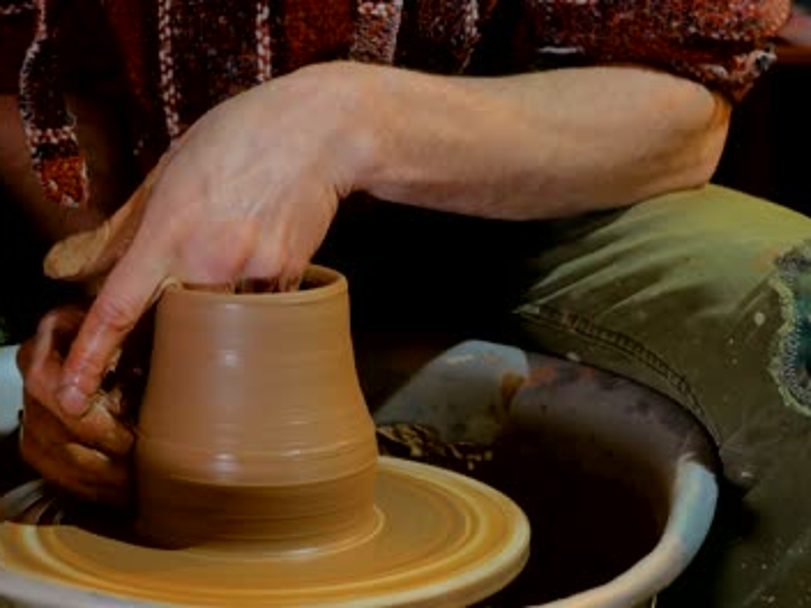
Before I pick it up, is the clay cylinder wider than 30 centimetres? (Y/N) N
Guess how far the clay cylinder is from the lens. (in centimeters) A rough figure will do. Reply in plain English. It's roughly 111 centimetres from the lens.
